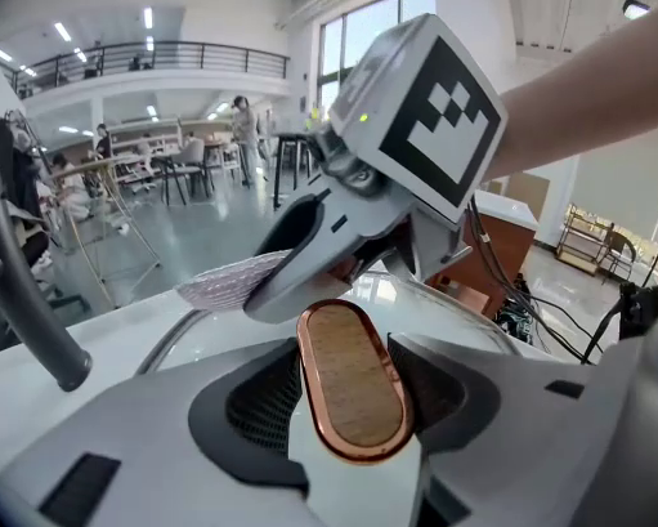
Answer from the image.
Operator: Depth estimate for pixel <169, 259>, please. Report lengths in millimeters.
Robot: 1095 mm.
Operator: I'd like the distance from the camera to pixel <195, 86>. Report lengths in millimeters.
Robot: 2869 mm.
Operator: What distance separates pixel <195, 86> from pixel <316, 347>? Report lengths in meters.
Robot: 5.775 m.
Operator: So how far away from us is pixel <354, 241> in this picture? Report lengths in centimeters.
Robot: 10.0 cm.
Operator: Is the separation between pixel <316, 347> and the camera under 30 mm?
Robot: No.
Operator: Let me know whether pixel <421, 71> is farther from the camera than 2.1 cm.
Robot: Yes.
